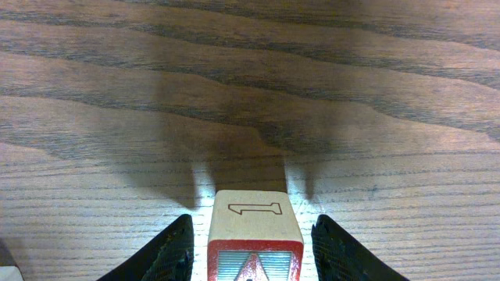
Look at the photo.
Q: Distance of the block at (255, 242) from the lens (meters)? Leave out the unit.
A: 0.075
Q: Where is the block at (255, 242) left-right relative to the gripper fingers, and how far (meters)? Leave out the unit. Use signs: + is left.
A: -0.002
